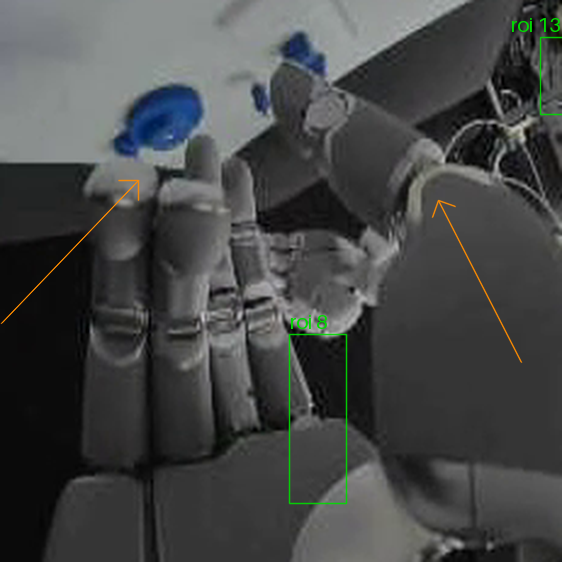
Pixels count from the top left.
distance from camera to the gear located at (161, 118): 22.7 cm.
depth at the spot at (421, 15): 24.0 cm.
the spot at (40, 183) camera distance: 25.6 cm.
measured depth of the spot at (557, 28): 84.3 cm.
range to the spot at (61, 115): 18.4 cm.
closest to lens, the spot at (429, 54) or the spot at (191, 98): The spot at (191, 98).
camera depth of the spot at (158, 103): 21.2 cm.
